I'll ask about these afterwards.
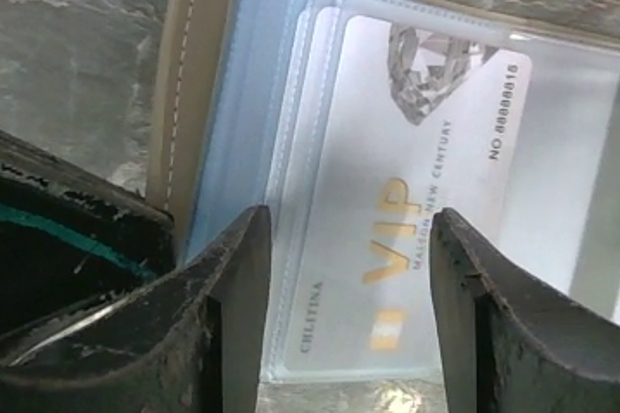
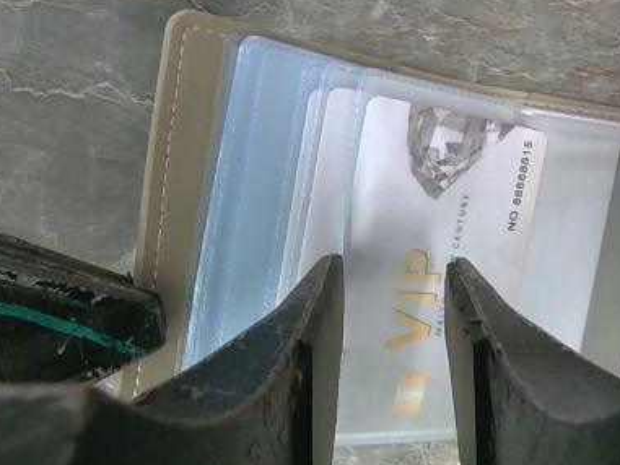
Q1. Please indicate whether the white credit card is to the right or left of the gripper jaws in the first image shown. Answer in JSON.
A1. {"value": "right"}

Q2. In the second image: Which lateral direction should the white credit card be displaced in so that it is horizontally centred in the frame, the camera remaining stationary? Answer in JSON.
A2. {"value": "left"}

